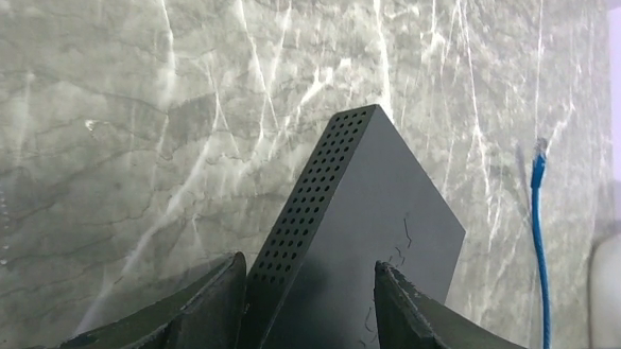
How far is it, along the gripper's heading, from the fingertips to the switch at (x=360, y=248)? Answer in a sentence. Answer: Along the gripper's pointing direction, the switch at (x=360, y=248) lies ahead of the fingertips by 1.5 cm.
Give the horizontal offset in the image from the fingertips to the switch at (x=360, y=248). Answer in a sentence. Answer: The side-to-side move that centers the gripper on the switch at (x=360, y=248) is 1.9 cm to the right.
